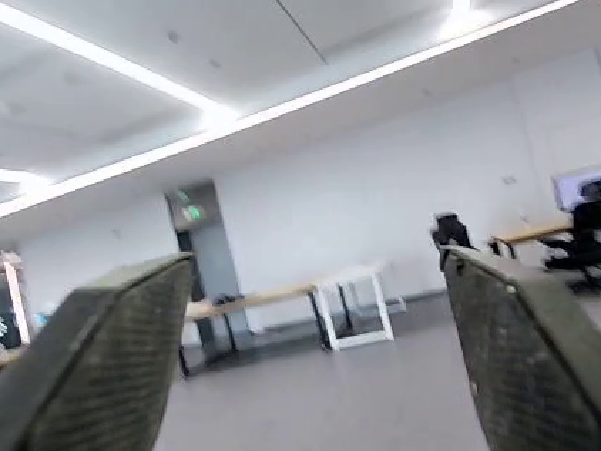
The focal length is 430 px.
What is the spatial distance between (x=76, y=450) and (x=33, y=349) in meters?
0.015

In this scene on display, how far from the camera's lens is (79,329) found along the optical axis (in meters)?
0.068

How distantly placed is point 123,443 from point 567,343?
7.0 cm

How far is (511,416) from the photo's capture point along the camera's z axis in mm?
69

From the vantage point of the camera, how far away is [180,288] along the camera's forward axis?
0.094 m

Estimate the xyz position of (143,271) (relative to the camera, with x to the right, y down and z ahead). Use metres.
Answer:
(-0.029, 0.008, 0.083)

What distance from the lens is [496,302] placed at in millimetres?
73

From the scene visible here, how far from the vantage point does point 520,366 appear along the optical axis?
0.218ft

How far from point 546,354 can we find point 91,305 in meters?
0.069

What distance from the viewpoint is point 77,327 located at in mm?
68

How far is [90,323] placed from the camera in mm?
68

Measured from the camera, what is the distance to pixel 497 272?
0.241 feet

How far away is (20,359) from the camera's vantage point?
0.212 feet

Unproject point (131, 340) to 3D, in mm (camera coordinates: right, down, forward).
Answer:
(-28, 19, 75)

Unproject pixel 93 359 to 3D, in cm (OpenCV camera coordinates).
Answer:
(-3.0, 1.9, 6.7)
